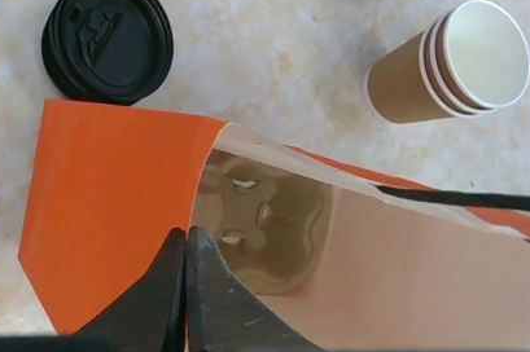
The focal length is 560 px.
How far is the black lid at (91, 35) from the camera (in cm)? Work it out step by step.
Physical span ~ 9.6 cm
Opposite edges: (44, 30), (173, 44)
Span in pixels = sqrt((173 - 44)**2 + (44 - 30)**2) = 130 px
Distance = focal length * physical span / span in pixels = 560 * 9.6 / 130 = 41.4 cm
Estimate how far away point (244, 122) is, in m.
0.485
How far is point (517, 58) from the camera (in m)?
0.451
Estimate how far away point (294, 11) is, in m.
0.520
